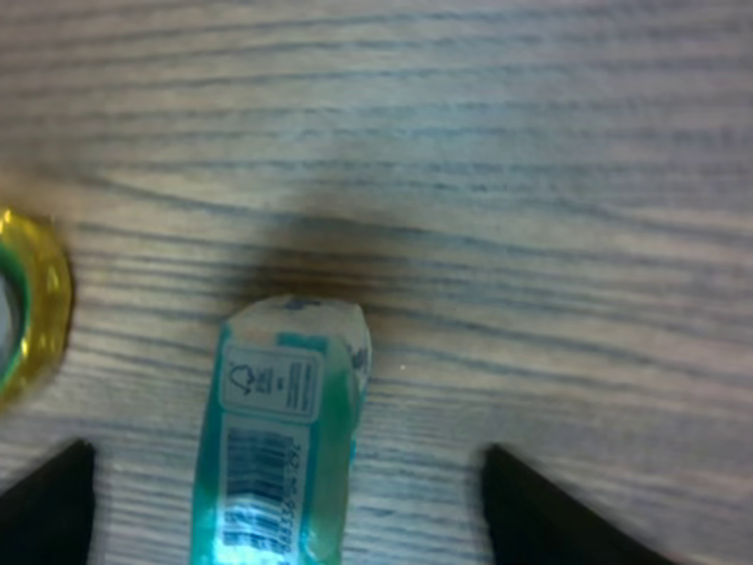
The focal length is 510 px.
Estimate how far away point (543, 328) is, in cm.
13.5
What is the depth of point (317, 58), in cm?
13.5
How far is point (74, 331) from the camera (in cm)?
14.9
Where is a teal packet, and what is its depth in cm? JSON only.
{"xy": [294, 355], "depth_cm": 8.7}
